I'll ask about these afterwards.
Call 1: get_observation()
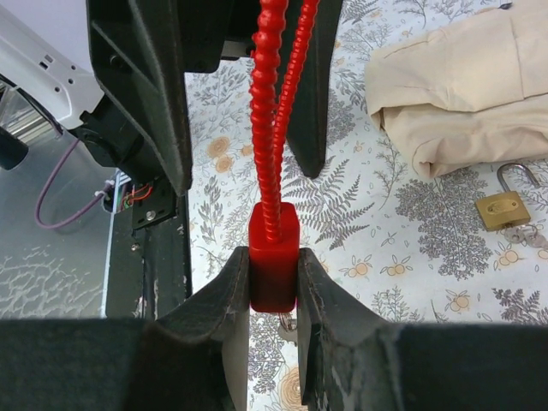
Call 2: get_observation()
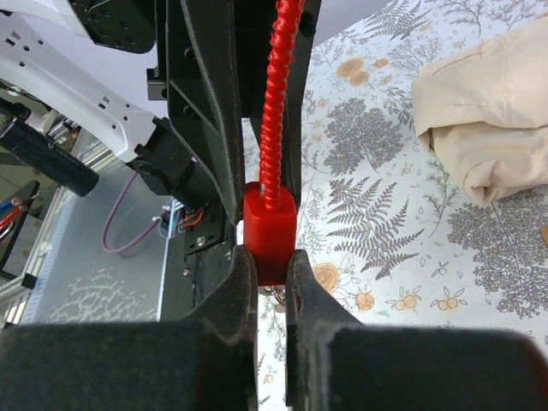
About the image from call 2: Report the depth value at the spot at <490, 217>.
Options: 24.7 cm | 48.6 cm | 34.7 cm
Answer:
34.7 cm
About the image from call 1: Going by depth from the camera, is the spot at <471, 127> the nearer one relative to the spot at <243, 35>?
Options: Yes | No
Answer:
No
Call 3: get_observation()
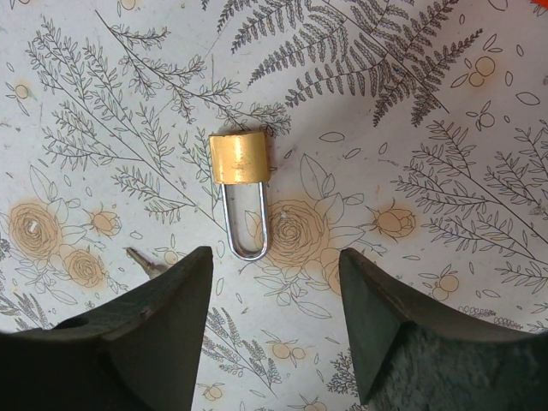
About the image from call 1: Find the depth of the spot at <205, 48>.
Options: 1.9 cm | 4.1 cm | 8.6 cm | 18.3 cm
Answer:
18.3 cm
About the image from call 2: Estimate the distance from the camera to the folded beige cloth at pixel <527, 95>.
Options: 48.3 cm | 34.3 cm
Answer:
34.3 cm
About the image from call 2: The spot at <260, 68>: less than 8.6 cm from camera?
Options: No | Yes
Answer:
No
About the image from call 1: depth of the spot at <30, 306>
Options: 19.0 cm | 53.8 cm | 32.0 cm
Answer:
53.8 cm
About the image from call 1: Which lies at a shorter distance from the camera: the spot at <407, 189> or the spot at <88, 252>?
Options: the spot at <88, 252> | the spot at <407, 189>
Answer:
the spot at <407, 189>
